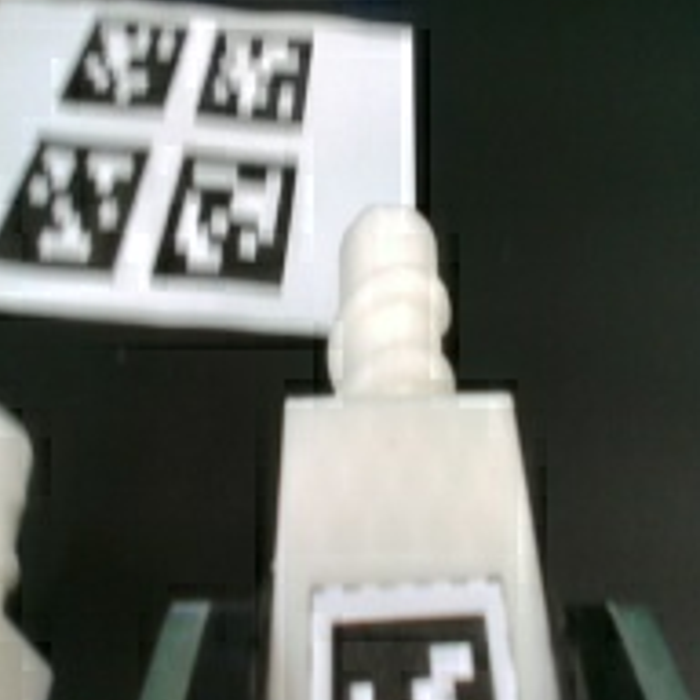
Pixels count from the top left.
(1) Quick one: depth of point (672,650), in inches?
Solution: 6.0 inches
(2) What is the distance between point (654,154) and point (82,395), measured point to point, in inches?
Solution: 9.4 inches
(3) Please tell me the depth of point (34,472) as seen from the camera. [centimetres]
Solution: 17.7 centimetres
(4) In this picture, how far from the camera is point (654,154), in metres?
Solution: 0.254 metres
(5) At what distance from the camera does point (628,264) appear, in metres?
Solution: 0.221 metres
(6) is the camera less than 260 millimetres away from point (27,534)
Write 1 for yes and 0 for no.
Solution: 1
